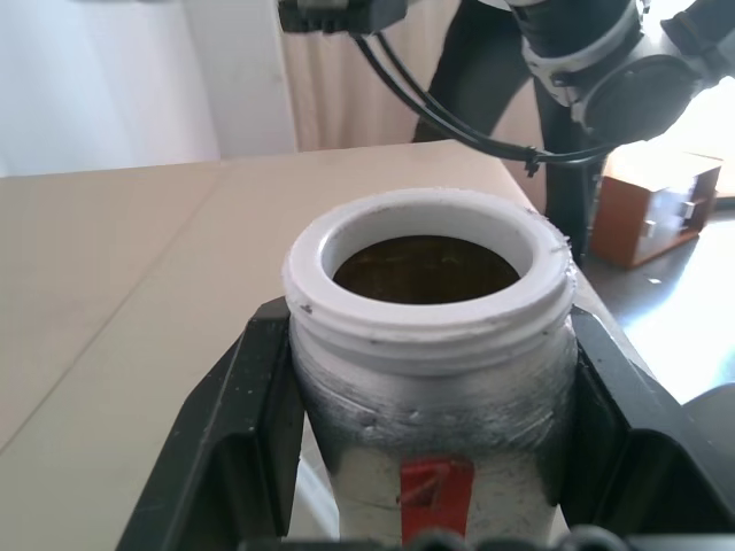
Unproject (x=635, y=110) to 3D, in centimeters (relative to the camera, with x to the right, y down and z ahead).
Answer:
(15.7, -9.8, 26.5)

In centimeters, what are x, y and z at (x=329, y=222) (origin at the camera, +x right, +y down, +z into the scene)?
(-0.7, -0.9, 7.5)

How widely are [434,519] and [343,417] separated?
21 millimetres

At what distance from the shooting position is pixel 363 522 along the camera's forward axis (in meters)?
0.076

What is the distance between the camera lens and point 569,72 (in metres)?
0.260

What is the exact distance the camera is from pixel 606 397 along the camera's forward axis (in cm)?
6.3

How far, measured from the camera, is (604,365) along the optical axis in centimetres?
6.6

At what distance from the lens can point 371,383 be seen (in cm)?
6.0

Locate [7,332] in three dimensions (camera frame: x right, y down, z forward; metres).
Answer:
(-0.306, 0.048, 0.373)

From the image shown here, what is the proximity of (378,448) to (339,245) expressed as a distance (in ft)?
0.106

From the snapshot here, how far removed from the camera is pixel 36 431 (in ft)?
0.919

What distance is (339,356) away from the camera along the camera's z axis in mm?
61

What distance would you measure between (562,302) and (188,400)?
0.054 metres

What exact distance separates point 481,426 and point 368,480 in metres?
0.021

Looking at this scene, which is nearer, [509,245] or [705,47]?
[509,245]

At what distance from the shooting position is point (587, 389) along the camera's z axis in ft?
0.217

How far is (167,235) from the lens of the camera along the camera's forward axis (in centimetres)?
51.1

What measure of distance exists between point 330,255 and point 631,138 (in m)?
0.277

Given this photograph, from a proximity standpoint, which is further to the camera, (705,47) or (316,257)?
(705,47)

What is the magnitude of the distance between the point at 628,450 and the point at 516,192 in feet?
1.781
